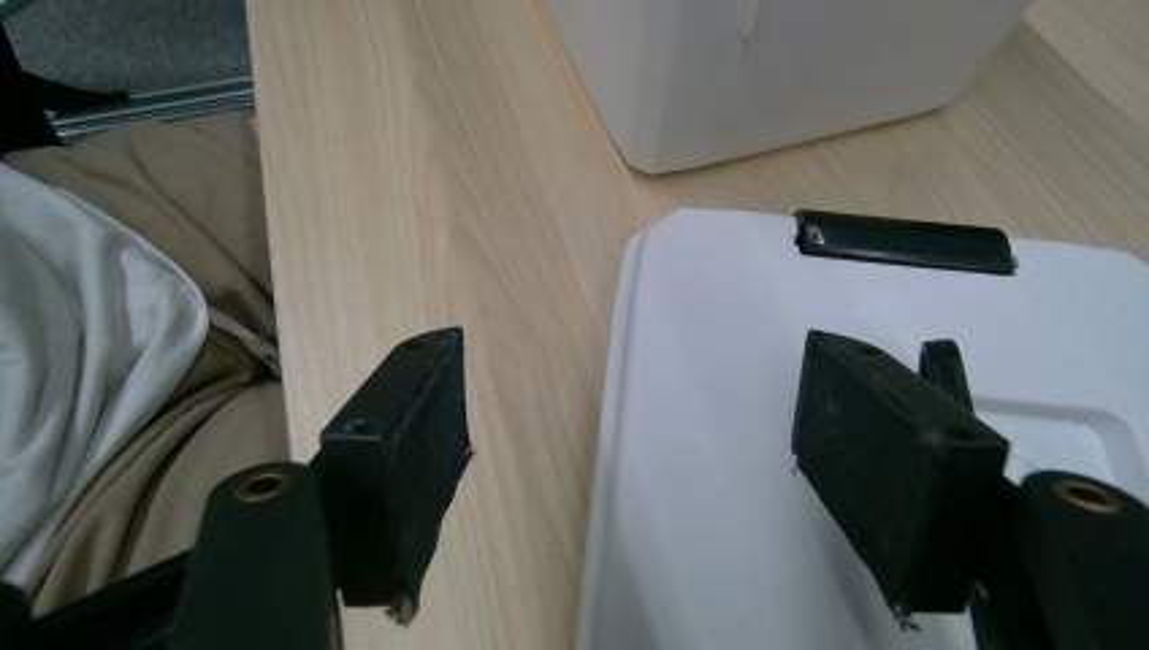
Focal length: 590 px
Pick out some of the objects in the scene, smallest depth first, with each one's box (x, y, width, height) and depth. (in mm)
white plastic box: [574, 209, 575, 441]; 149 mm
white plastic box: [547, 0, 483, 173]; 194 mm

